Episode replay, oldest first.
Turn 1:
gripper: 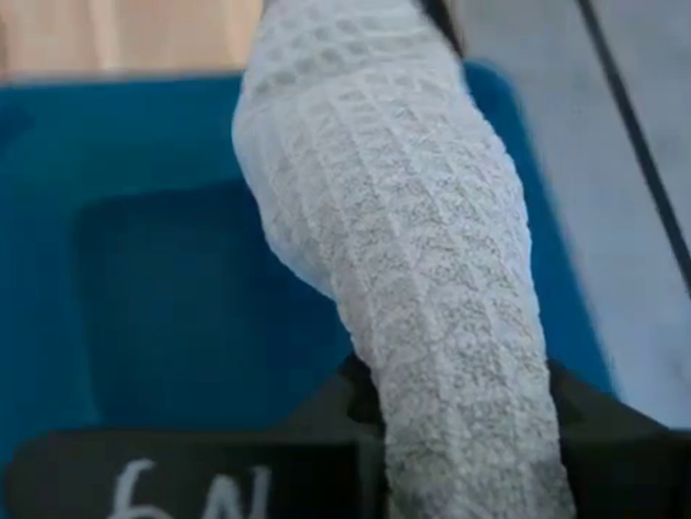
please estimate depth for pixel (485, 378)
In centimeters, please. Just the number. 6.8
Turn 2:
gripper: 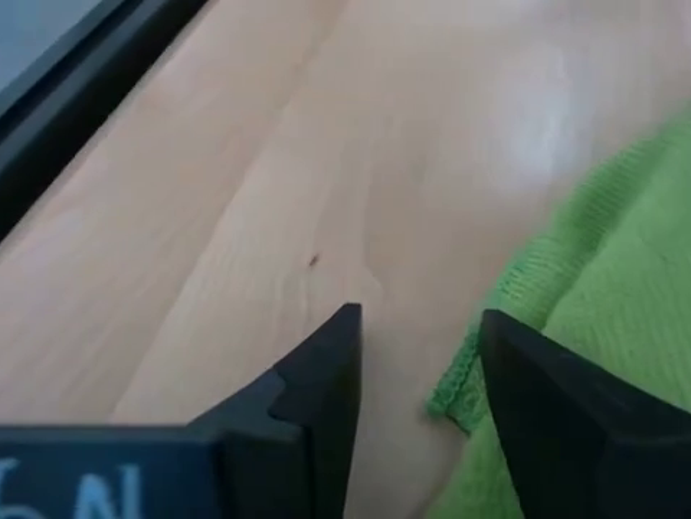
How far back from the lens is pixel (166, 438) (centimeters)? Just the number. 3.5
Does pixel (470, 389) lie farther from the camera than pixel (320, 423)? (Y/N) Y.
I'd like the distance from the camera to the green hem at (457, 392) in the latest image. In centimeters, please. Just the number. 9.8
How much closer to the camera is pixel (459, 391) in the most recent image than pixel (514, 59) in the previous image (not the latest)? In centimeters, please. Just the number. 113.9
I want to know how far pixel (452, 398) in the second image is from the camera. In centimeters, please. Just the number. 9.8
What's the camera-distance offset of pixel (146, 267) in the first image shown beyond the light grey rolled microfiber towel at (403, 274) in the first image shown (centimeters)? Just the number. 11.7
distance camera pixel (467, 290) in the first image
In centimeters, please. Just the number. 7.5
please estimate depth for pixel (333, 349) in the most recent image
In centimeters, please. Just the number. 8.3
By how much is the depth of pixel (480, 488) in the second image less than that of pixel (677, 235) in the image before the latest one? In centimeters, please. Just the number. 112.9
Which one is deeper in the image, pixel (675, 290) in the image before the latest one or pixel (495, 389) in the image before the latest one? pixel (675, 290) in the image before the latest one
